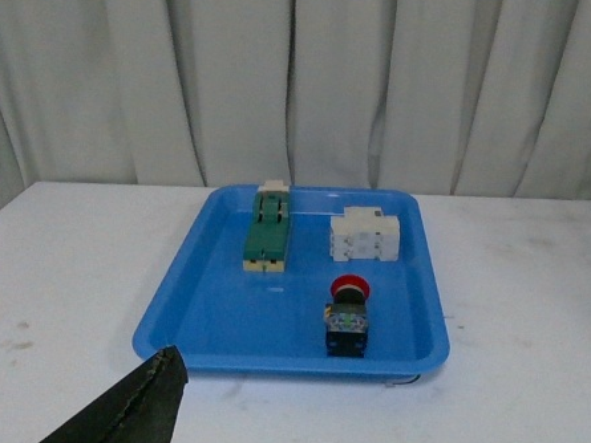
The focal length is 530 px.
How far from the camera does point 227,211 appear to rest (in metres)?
0.68

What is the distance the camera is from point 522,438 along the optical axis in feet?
1.25

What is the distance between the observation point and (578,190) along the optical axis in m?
0.71

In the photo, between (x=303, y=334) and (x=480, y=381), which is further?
(x=303, y=334)

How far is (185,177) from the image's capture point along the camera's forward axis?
75.0 centimetres

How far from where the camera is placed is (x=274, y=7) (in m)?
0.61

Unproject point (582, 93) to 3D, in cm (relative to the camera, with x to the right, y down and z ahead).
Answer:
(34.8, -15.6, 61.9)

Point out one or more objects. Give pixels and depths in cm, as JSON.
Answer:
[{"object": "white worktop", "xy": [555, 354], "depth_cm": 45.5}]

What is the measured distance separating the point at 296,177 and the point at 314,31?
195mm

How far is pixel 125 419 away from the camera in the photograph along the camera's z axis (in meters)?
0.08

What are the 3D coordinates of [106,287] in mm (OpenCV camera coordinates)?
(-196, 69, 569)

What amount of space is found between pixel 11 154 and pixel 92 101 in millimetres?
150

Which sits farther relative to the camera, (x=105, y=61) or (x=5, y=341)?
(x=105, y=61)

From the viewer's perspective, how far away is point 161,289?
0.51 meters

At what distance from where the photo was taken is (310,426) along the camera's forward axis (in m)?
0.40

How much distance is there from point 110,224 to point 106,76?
0.18 m

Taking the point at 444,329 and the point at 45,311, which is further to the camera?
the point at 45,311

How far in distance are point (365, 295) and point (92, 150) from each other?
1.482 ft
